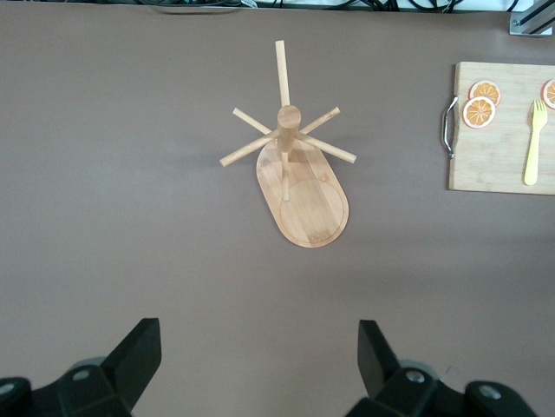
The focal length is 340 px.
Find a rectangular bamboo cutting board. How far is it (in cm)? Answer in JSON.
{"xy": [488, 162], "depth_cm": 62.6}
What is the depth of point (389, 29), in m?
0.630
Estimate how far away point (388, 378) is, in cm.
11.2
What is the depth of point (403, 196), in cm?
64.0
